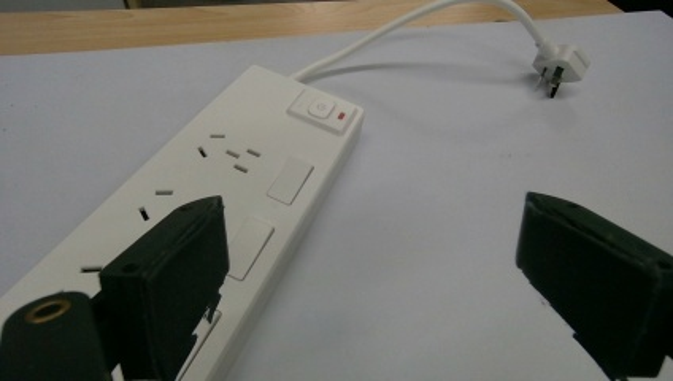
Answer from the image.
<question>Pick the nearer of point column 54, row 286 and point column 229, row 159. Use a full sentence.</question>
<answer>Of point column 54, row 286 and point column 229, row 159, the lower depth value goes to point column 54, row 286.</answer>
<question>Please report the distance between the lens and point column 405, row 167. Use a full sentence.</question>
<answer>From where the picture was taken, point column 405, row 167 is about 23.6 cm away.</answer>
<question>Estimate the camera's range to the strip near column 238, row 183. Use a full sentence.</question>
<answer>The strip near column 238, row 183 appears at a camera distance of 17.7 cm.</answer>
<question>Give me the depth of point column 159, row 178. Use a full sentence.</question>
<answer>Point column 159, row 178 appears at a camera distance of 17.2 cm.</answer>
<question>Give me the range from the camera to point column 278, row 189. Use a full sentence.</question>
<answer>Point column 278, row 189 lies at roughly 17.8 cm from the camera.</answer>
